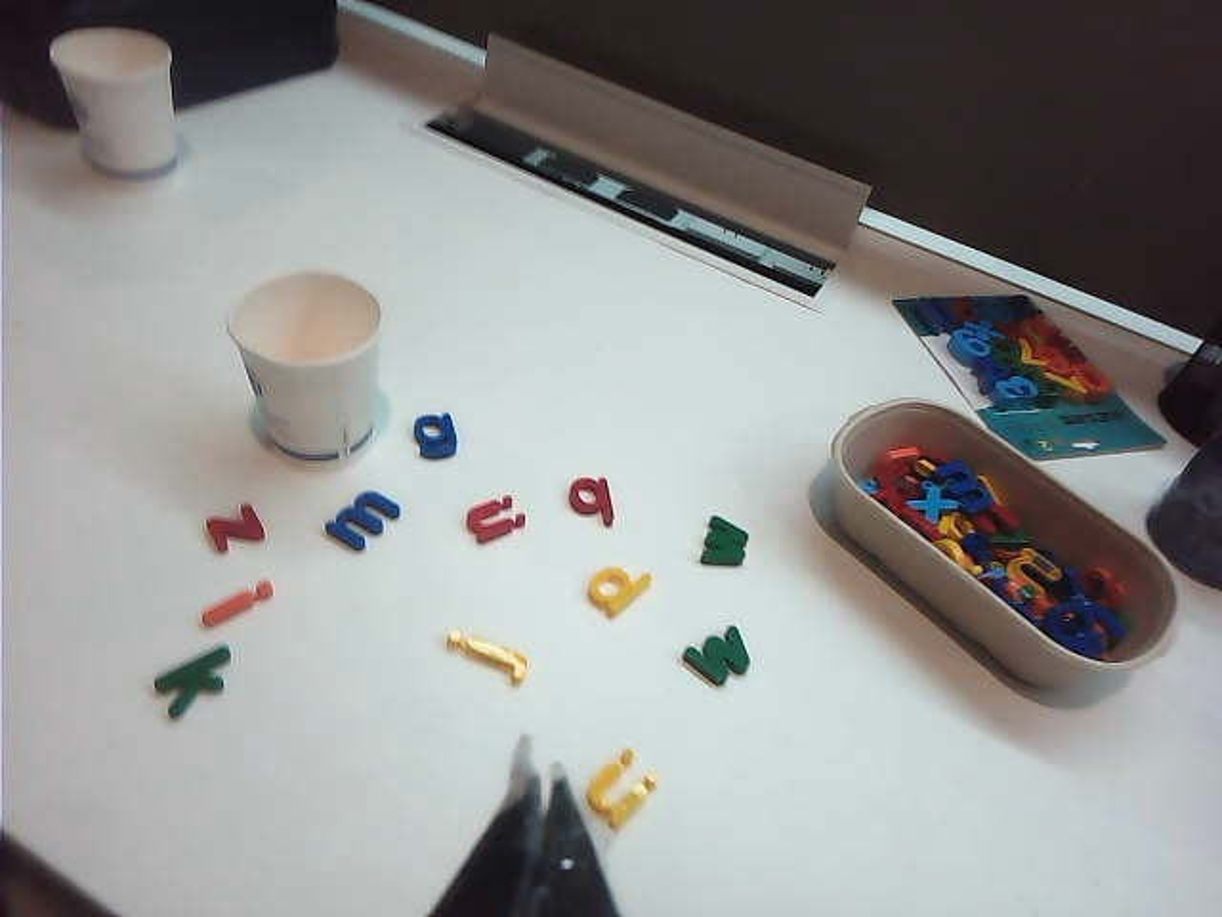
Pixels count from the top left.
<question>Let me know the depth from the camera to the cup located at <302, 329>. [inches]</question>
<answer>18.4</answer>
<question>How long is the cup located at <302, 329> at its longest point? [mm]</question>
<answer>96</answer>
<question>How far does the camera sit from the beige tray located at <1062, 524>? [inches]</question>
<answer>19.2</answer>
